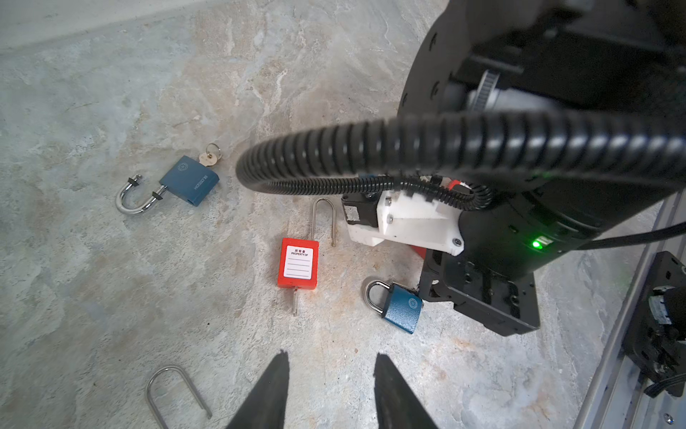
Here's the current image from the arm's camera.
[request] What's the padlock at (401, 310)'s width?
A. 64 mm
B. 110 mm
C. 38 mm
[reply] C. 38 mm
